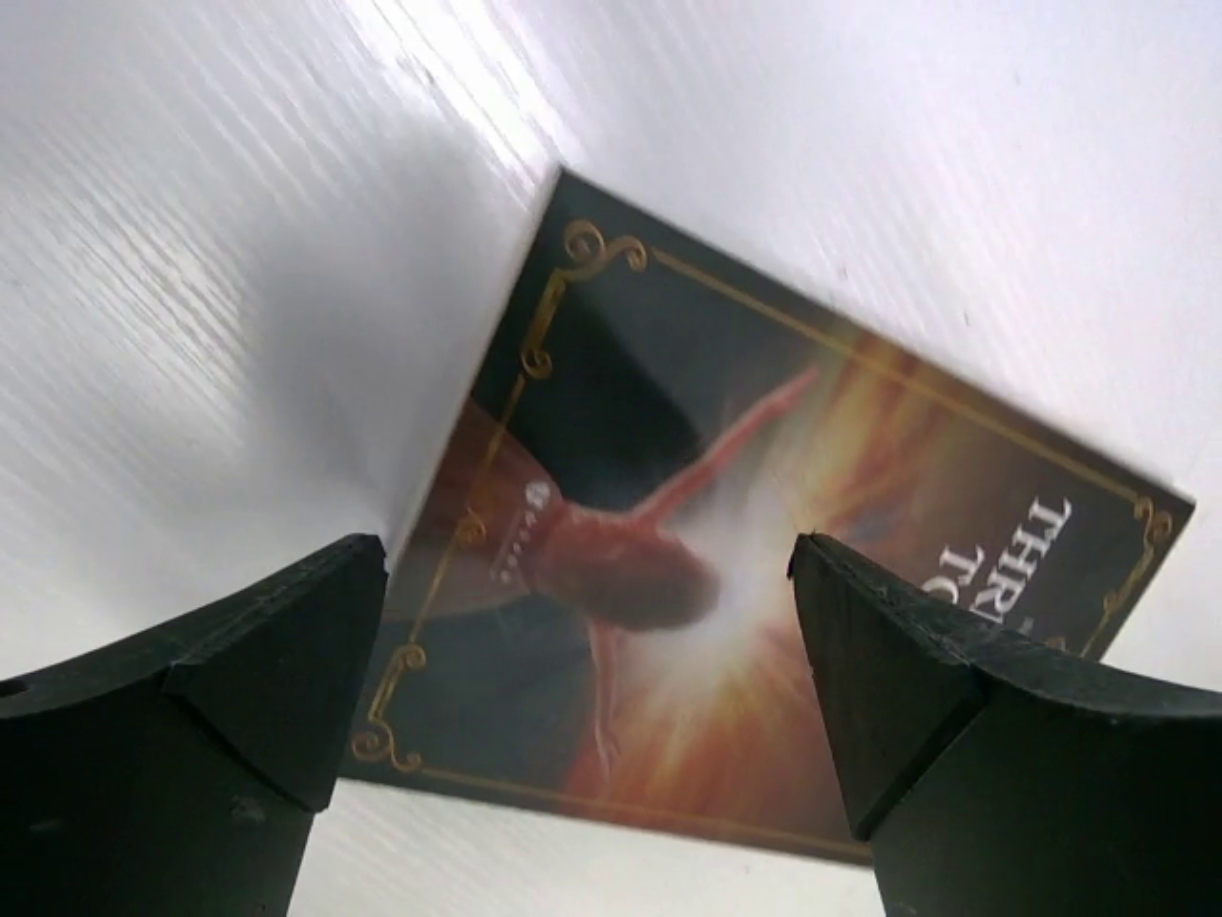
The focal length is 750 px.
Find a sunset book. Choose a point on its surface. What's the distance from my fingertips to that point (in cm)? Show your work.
Where the fingertips would meet: at (587, 550), depth ≈ 14.9 cm
Sunset book: at (592, 658), depth ≈ 17.8 cm
Ahead = object depth - fingertip depth = 17.8 - 14.9 = 2.9 cm
Right of the fingertips ≈ 0.0 cm
Down from the fingertips ≈ 2.9 cm
Total distance = √(ahead² + right² + down²) = √(2.9² + 0.0² + 2.9²) = 4.1 cm
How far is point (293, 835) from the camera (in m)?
0.11
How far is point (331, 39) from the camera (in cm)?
12.8
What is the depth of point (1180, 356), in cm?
19.9
